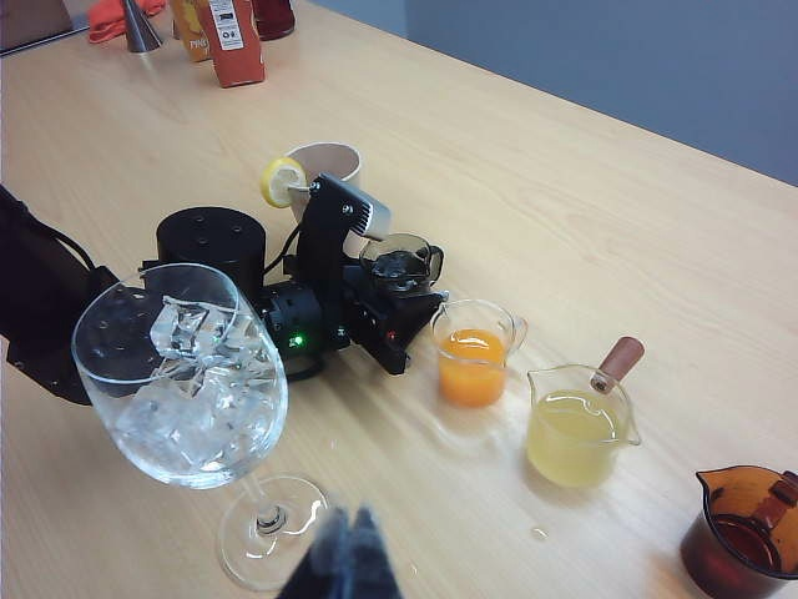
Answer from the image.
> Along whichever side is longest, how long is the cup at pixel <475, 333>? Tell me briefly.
Probably 0.079 m.
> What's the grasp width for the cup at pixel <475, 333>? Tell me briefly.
I'd put it at 0.054 m.
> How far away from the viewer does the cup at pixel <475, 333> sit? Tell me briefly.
Looks like 0.409 m.
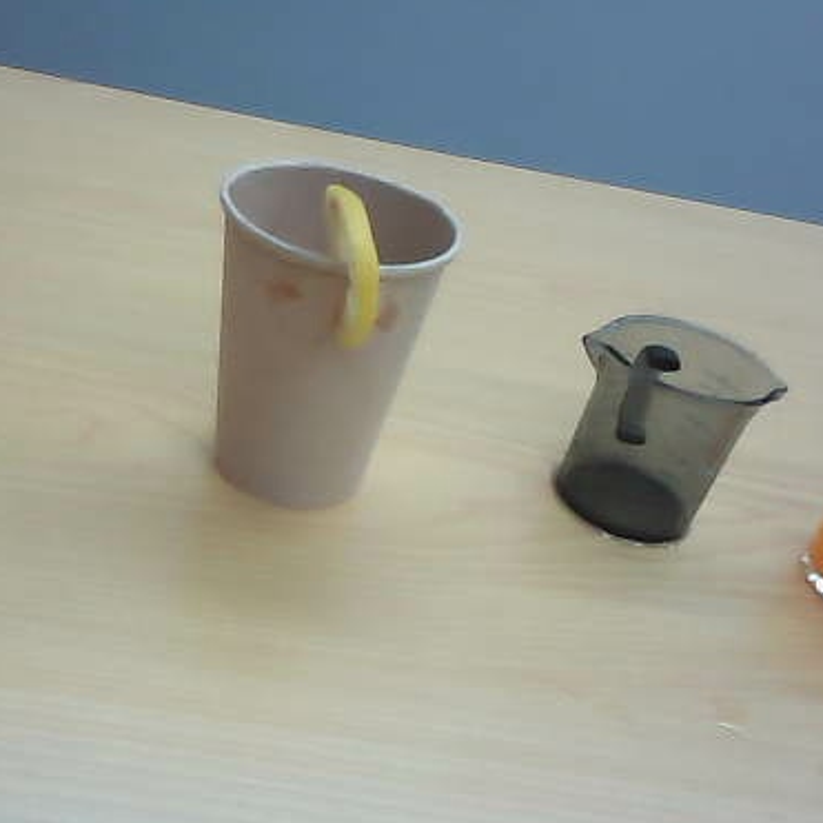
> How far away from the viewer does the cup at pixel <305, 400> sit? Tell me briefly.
Looks like 0.304 m.
